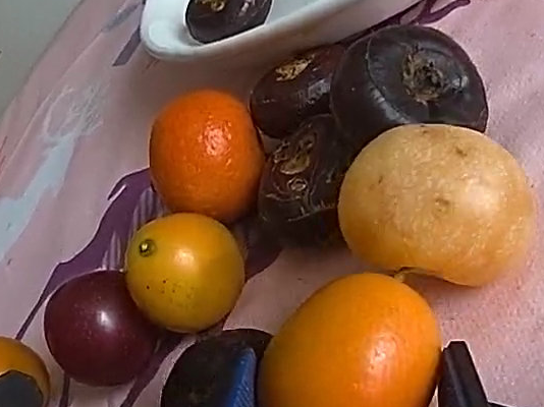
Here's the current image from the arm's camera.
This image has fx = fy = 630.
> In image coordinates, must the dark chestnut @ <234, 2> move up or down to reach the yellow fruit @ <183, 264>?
Down.
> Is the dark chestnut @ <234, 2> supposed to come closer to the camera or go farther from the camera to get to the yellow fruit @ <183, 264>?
Closer.
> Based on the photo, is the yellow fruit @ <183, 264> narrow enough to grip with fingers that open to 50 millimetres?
Yes.
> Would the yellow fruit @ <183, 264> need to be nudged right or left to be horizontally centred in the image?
Right.
